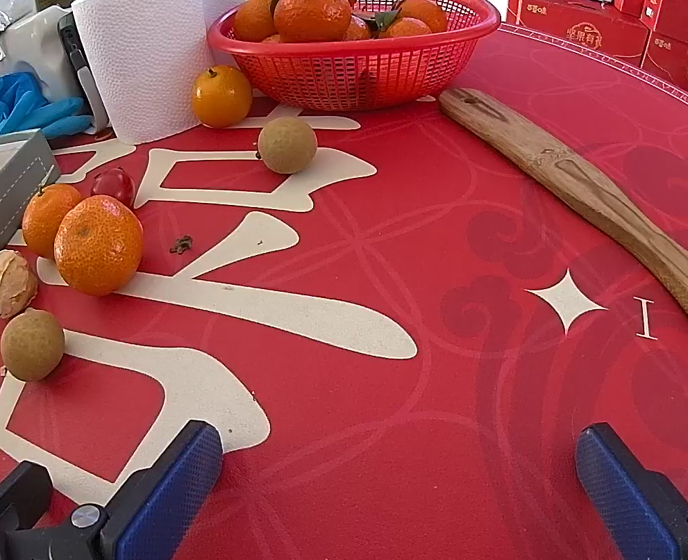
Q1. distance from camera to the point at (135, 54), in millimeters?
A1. around 191 mm

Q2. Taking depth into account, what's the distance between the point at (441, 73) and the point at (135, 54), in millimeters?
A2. around 165 mm

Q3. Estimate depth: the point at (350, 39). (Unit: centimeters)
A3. around 21.1 cm

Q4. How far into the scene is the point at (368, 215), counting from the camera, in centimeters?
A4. around 17.0 cm

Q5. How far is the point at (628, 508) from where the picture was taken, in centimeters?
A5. around 6.7 cm

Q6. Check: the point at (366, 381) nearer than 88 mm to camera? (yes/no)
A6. no

